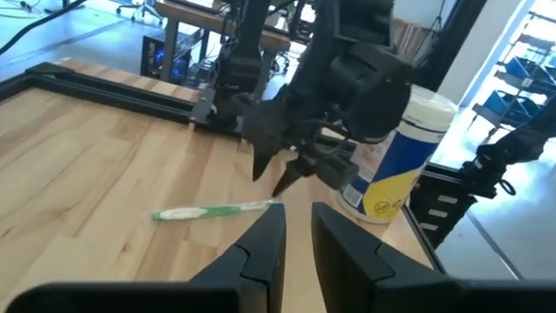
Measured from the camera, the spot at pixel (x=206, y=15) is 67 in away.
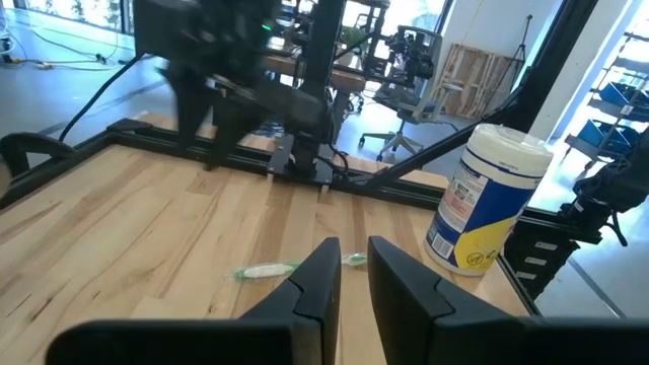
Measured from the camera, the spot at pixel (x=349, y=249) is 20 in away.
